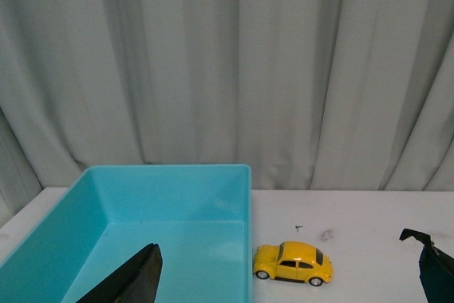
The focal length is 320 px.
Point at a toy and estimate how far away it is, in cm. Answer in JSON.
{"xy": [293, 261], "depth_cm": 40.4}
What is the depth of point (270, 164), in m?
0.56
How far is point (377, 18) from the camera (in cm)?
41.7
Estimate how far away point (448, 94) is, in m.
0.48
